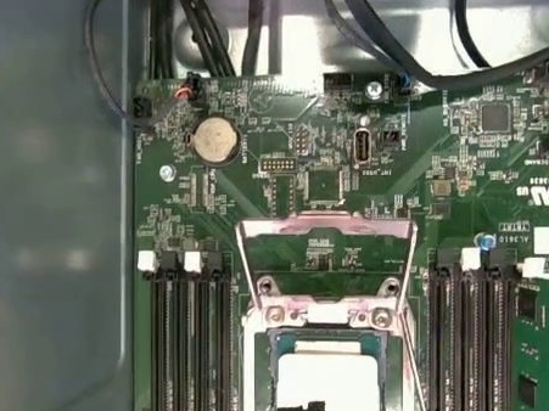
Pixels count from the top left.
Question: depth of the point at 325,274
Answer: 21.4 cm

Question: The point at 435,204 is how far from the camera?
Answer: 21.0 cm

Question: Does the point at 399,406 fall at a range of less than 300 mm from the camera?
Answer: yep

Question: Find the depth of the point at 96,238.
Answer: 19.6 cm

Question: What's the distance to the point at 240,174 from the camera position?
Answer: 22.2 cm

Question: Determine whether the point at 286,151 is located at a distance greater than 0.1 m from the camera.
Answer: yep

